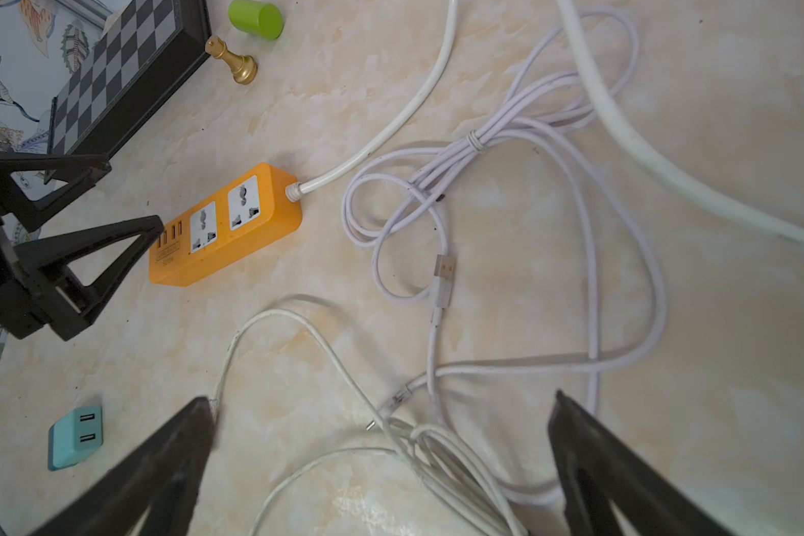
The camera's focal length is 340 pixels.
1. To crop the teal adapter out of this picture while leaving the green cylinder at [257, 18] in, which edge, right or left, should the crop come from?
left
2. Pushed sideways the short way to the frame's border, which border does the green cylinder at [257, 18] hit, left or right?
left
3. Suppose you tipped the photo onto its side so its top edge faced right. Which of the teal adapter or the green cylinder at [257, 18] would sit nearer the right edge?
the green cylinder
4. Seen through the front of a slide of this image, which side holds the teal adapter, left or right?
left
